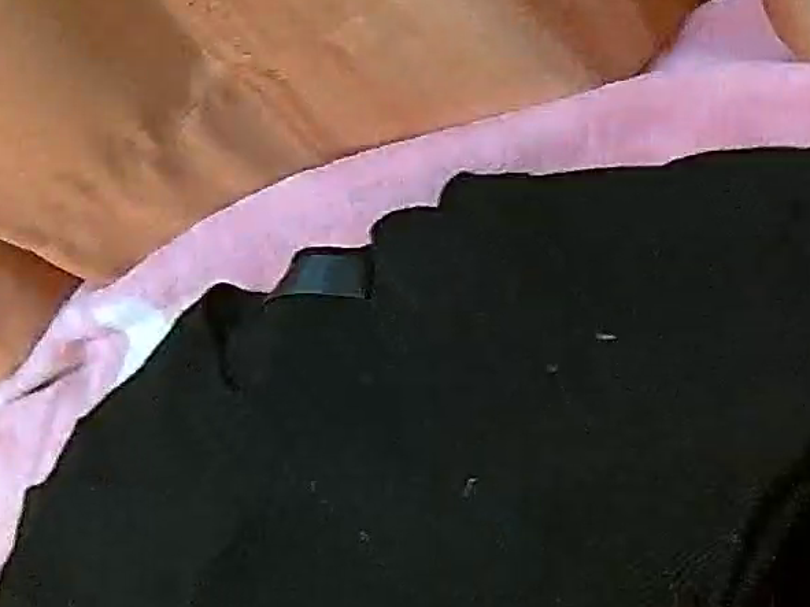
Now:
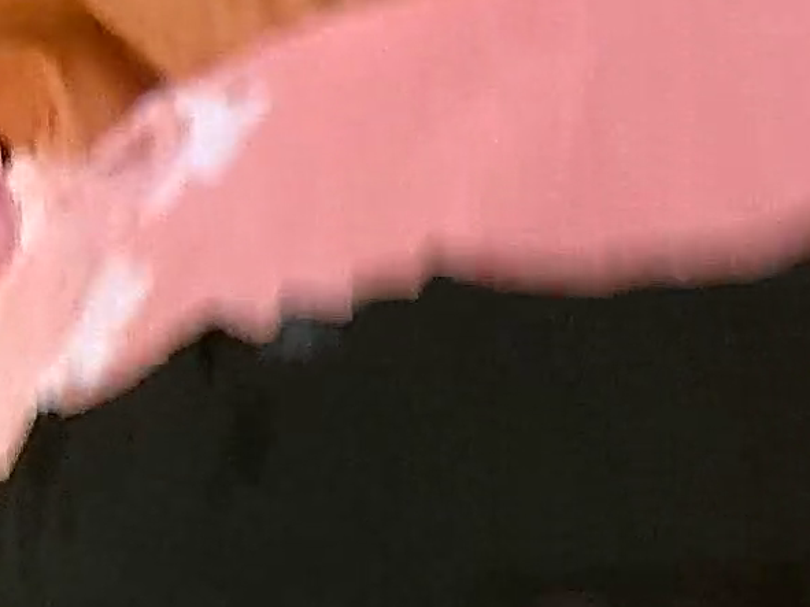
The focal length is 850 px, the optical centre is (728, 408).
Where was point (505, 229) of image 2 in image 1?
out of view
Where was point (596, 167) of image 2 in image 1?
out of view
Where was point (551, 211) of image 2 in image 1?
out of view
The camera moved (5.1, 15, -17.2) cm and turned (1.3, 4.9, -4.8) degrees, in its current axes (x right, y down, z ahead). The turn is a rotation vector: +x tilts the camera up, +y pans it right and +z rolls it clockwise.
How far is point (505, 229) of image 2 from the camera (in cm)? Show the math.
Same point in image 1: out of view, so can't triangulate
Estimated depth: about 30.6 cm
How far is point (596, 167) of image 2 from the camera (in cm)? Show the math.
Same point in image 1: out of view, so can't triangulate
Estimated depth: about 31.1 cm
